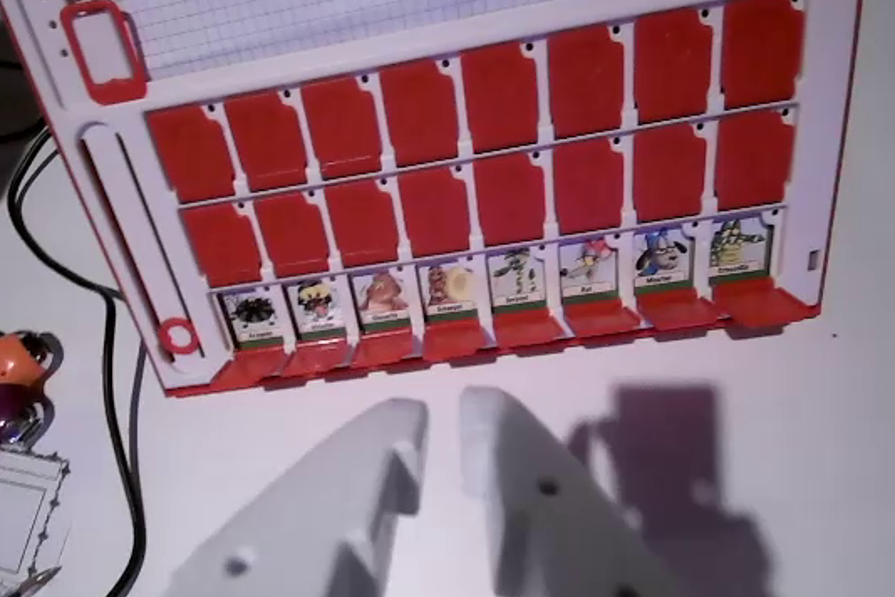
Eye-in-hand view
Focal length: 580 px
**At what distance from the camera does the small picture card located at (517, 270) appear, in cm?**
26.1

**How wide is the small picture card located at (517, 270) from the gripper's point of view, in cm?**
2.4

